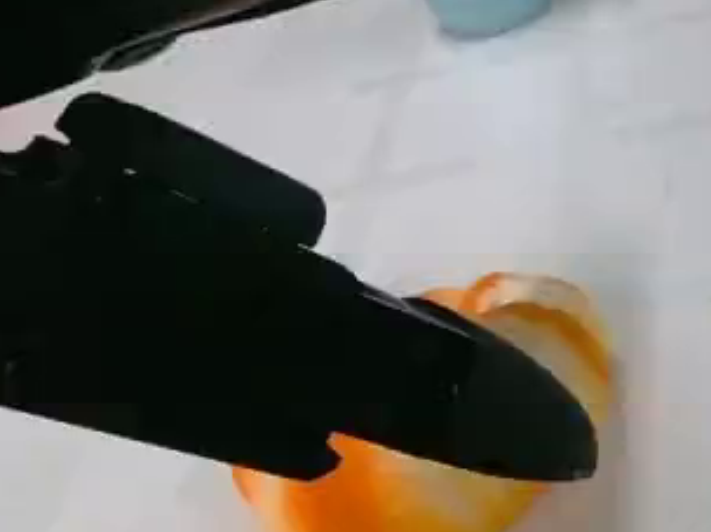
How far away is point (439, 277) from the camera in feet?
1.087

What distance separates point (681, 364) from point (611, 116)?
0.141 m

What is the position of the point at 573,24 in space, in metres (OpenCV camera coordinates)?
(0.107, -0.120, 0.440)

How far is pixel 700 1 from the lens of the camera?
412 mm

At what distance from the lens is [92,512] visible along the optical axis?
30.8 cm

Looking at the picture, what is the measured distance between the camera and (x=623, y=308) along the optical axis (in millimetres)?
285

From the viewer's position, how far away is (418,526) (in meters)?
0.223

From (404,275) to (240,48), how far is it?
0.917 feet

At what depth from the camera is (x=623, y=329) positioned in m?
0.279

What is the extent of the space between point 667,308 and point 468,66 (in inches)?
8.05

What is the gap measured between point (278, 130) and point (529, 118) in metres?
0.136

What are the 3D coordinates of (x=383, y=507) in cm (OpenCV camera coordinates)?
(0.7, 5.6, 22.2)

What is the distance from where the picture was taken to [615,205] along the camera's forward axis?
32.4cm

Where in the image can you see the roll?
(430, 472)

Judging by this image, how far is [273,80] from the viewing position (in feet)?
1.680
